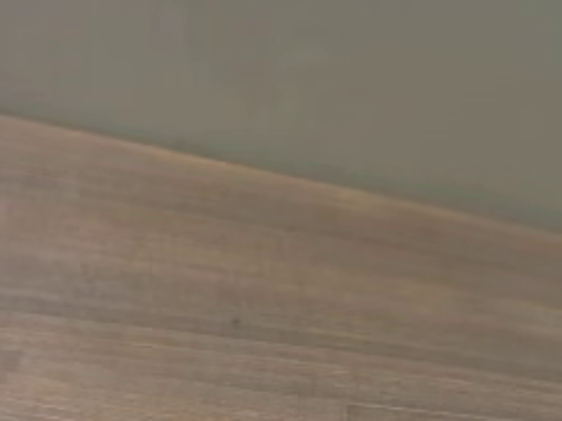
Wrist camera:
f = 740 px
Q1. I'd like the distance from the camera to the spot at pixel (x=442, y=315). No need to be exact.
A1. Roughly 476 mm

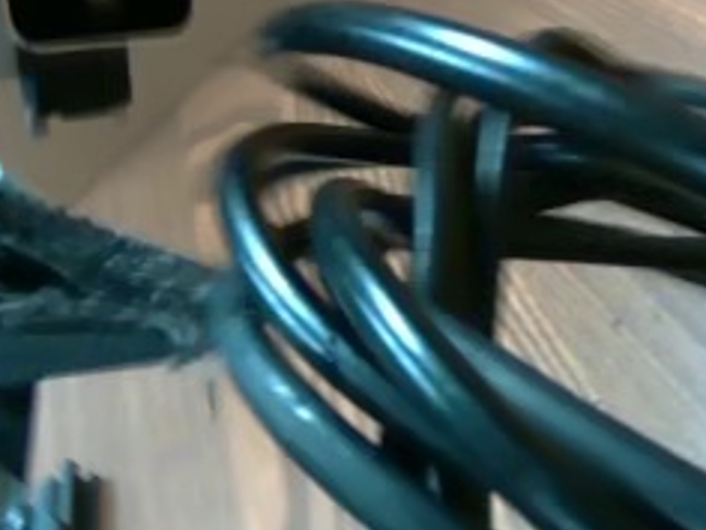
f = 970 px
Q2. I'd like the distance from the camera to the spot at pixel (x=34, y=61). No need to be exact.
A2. Roughly 200 mm

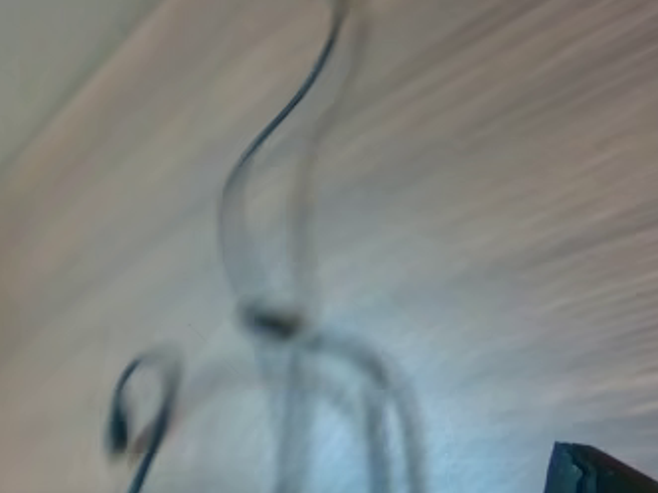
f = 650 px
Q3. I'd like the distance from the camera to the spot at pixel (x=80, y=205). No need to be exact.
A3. Roughly 528 mm

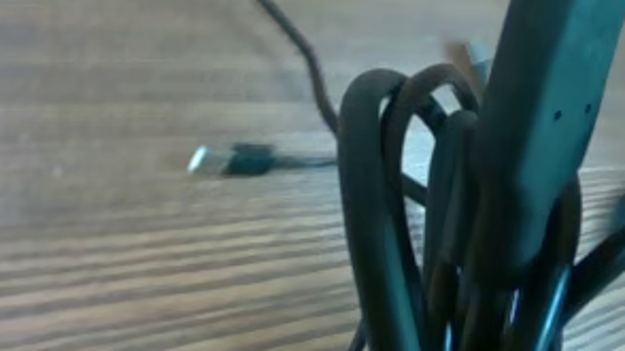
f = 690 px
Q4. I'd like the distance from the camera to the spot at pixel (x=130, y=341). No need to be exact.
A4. Roughly 255 mm

